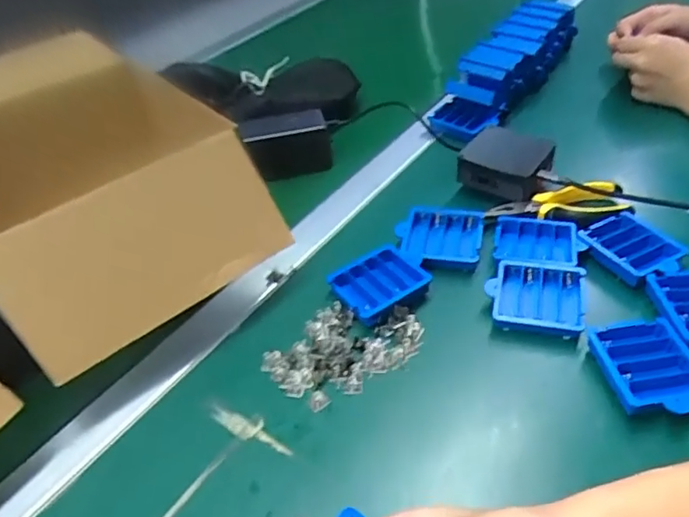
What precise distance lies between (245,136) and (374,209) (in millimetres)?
183

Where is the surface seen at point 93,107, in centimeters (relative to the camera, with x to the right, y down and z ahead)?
(-26.0, -15.7, 59.9)

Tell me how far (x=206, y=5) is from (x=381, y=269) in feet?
4.981

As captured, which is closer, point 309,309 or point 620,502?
point 620,502

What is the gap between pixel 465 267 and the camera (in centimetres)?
48.9

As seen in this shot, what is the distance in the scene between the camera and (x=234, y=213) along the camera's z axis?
1.476 feet

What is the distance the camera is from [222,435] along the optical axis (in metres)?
0.405

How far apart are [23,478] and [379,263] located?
1.028 feet

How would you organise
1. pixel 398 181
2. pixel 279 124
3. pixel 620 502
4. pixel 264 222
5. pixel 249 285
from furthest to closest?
1. pixel 279 124
2. pixel 398 181
3. pixel 249 285
4. pixel 264 222
5. pixel 620 502

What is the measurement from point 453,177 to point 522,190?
75 millimetres

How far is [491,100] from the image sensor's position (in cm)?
66.3

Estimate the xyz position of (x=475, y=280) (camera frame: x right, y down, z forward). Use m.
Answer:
(0.115, 0.019, 0.485)

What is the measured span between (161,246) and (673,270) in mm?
408

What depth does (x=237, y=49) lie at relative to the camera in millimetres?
1165

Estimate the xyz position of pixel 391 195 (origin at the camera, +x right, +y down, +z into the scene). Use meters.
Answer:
(0.047, -0.063, 0.560)

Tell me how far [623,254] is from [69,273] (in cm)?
44.1

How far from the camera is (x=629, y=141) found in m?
0.648

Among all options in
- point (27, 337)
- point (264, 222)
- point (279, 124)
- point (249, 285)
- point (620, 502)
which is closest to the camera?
point (620, 502)

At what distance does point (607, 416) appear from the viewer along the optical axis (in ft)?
1.269

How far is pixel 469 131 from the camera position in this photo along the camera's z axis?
653 mm

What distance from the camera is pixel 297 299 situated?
49.4cm

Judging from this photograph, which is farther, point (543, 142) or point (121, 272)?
point (543, 142)

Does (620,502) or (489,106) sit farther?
(489,106)
